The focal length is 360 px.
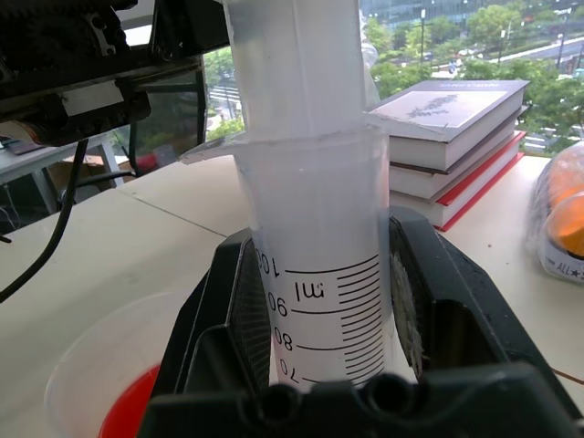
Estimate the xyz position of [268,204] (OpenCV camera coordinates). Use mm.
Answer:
(-4, -3, 79)

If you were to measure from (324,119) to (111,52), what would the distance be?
2.74 inches

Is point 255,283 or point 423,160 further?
point 423,160

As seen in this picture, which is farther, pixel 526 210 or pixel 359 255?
pixel 526 210

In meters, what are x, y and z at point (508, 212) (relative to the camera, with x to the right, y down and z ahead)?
(0.263, -0.007, 0.429)

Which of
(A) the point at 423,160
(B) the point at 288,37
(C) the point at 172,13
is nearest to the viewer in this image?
(B) the point at 288,37

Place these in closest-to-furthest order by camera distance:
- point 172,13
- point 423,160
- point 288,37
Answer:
point 288,37 → point 172,13 → point 423,160

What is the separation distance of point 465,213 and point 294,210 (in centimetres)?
41.1

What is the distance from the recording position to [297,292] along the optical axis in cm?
8.3

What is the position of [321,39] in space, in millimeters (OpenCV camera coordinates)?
(6, -35, 70)

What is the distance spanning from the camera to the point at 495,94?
1.551 feet

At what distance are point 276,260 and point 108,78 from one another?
74 mm

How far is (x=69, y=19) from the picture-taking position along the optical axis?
0.315 ft

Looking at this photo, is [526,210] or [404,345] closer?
[404,345]

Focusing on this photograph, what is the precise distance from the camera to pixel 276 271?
0.084 meters

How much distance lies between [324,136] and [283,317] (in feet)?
0.144

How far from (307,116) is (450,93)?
515mm

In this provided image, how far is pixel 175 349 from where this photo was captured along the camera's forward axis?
63mm

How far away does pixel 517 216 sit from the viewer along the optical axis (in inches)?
16.51

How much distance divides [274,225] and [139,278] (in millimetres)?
348

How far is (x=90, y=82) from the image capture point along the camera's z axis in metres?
0.103

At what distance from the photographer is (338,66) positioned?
7.2 centimetres

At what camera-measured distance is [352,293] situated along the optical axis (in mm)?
82
